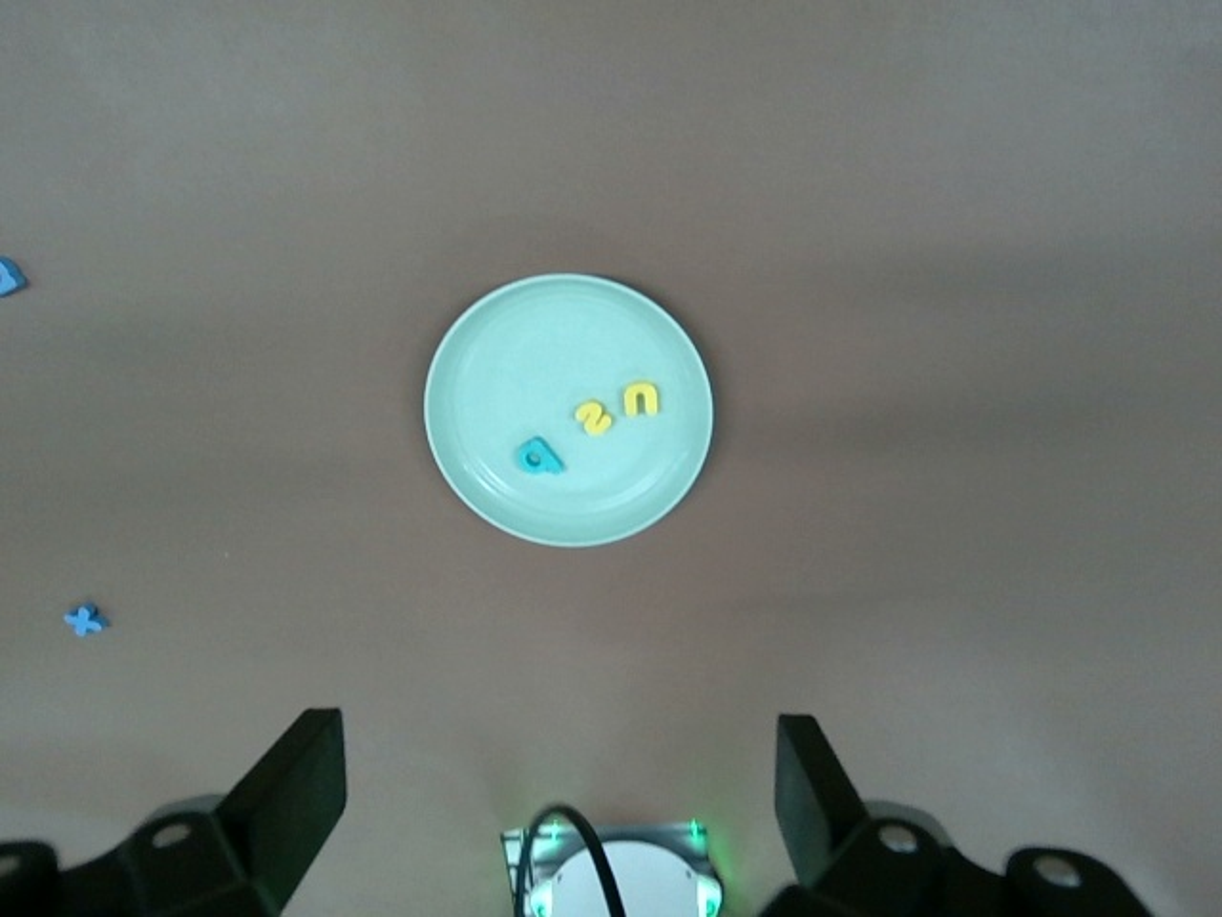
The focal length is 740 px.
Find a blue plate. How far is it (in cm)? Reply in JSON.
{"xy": [566, 392], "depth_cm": 52.1}
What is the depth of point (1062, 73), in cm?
43.7
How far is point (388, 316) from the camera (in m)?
0.504
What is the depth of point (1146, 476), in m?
0.542
